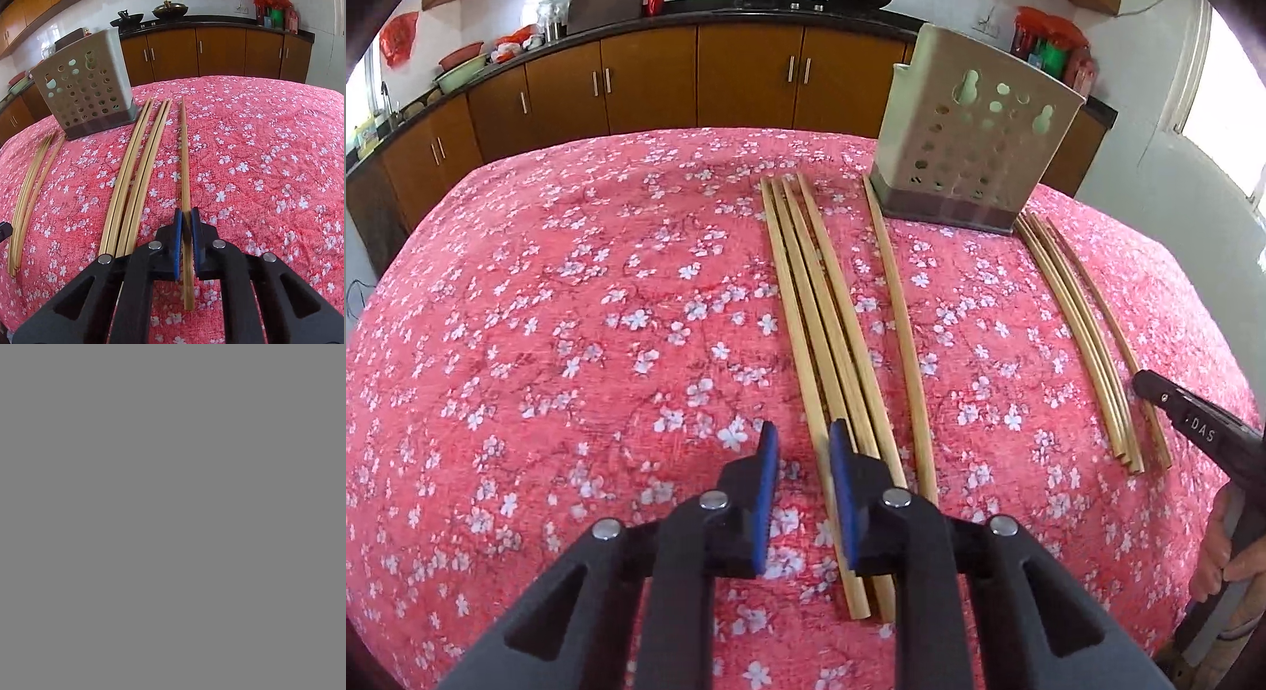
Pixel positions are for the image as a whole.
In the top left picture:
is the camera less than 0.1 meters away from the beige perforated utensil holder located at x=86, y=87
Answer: no
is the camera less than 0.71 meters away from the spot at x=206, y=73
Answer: no
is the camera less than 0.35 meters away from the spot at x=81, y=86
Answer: yes
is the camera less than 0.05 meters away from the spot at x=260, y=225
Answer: no
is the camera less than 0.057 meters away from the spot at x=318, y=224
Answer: no
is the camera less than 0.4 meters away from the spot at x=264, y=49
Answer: no
